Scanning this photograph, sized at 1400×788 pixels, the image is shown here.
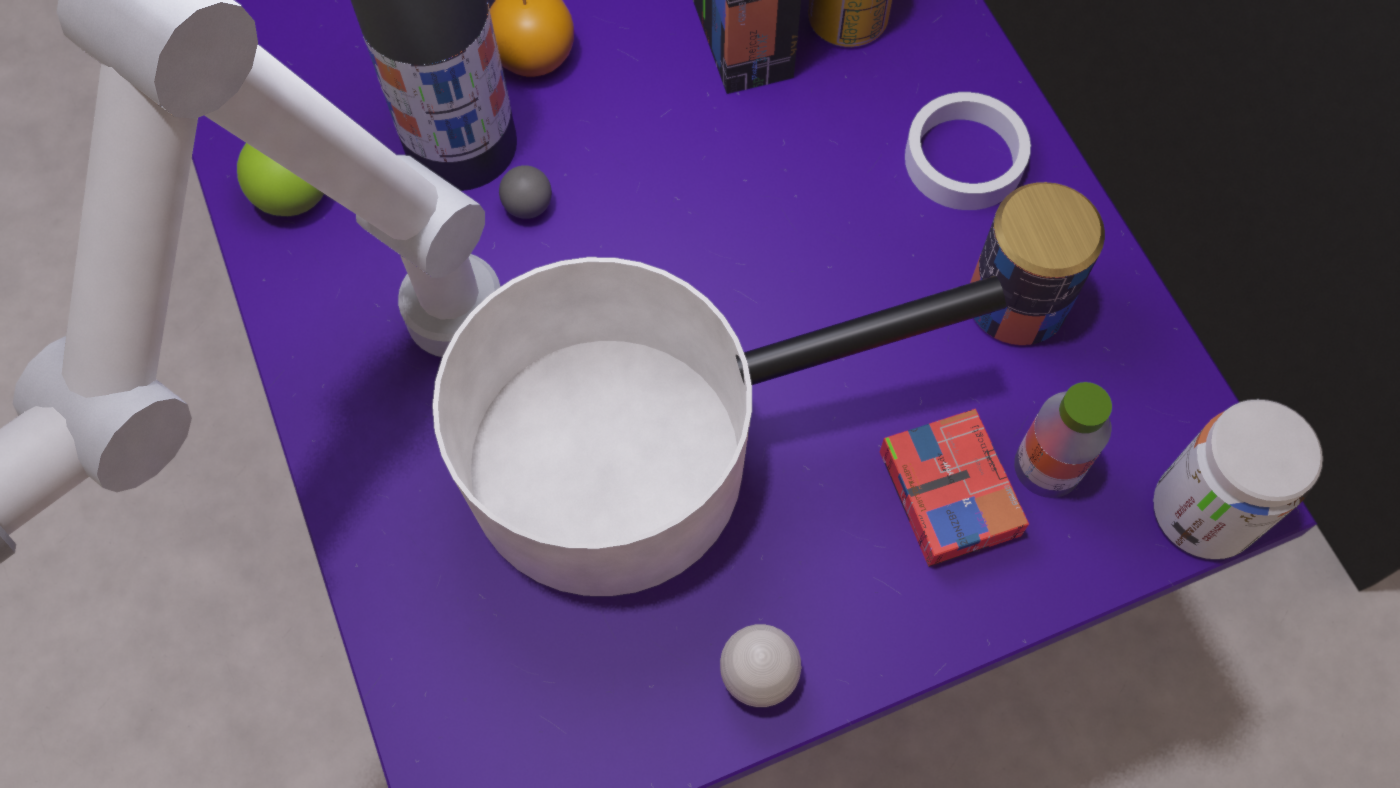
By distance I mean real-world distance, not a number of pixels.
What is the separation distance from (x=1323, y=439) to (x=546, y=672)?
100.0cm

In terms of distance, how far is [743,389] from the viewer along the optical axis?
2.849 feet

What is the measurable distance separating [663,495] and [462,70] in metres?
0.323

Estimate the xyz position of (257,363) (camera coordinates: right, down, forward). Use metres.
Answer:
(-0.323, -0.022, 0.985)

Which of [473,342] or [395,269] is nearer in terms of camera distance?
[473,342]

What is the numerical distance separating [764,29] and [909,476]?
14.16 inches

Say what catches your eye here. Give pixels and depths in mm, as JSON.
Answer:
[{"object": "jar", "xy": [1237, 479], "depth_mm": 820}]

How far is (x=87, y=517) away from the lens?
1573 mm

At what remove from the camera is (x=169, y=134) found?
0.598 metres

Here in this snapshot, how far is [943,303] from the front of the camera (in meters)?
0.846

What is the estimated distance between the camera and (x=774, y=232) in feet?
3.372

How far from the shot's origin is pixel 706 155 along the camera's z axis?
1057mm

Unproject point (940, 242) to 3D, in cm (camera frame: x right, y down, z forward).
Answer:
(18.3, -11.5, 102.4)

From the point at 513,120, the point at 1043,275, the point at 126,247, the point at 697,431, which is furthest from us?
the point at 513,120

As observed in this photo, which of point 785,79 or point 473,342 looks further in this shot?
point 785,79

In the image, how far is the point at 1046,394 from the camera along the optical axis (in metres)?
0.972

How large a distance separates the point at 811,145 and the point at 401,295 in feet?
1.114

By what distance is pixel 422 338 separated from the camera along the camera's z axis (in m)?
0.962
